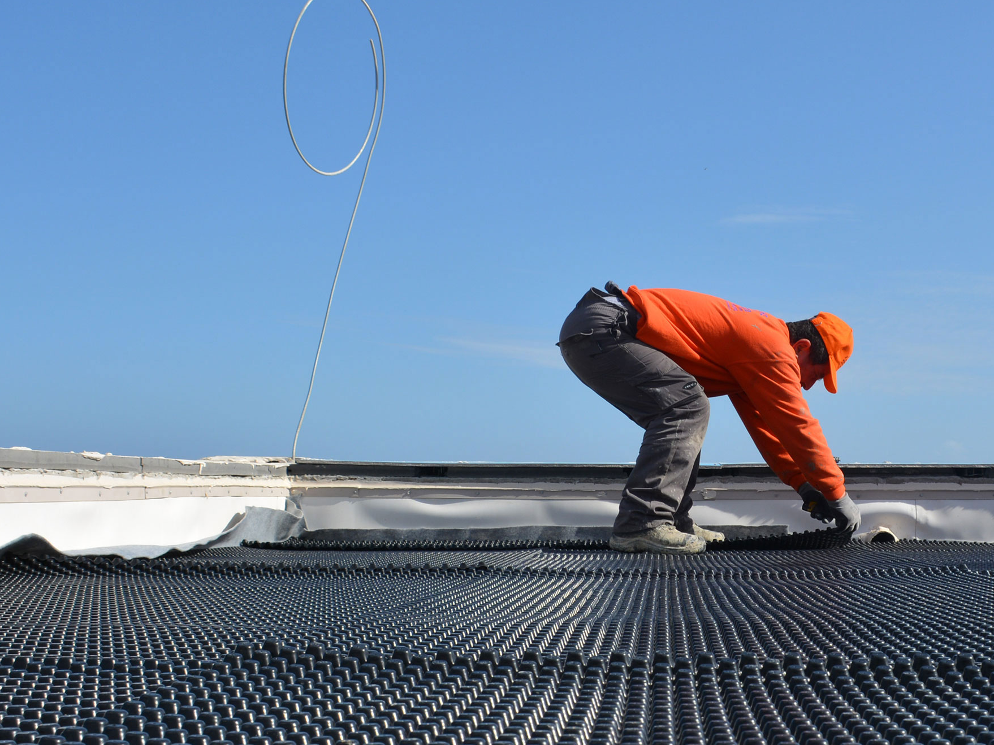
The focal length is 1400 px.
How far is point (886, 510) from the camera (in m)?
5.316
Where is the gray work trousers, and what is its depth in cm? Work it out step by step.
Pixel: (643, 405)
Edges: (593, 291), (688, 532)
Size in pixels = √((688 - 593)² + (532 - 291)²) = 259 px
Real size ≈ 85.5 cm
Depth = focal length × real size / size in pixels = 1400 × 85.5 / 259 = 462.2 cm
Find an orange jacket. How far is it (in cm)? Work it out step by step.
Pixel: (744, 376)
Edges: (639, 287), (847, 492)
Size in pixels = √((847 - 639)² + (492 - 287)²) = 292 px
Real size ≈ 98.3 cm
Depth = focal length × real size / size in pixels = 1400 × 98.3 / 292 = 471.3 cm
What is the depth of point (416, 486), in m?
5.476
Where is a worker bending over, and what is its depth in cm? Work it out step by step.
Pixel: (679, 389)
Edges: (570, 316), (856, 508)
Size in pixels = √((856 - 570)² + (508 - 316)²) = 344 px
Real size ≈ 115.4 cm
Depth = focal length × real size / size in pixels = 1400 × 115.4 / 344 = 469.7 cm
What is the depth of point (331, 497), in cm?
554.5
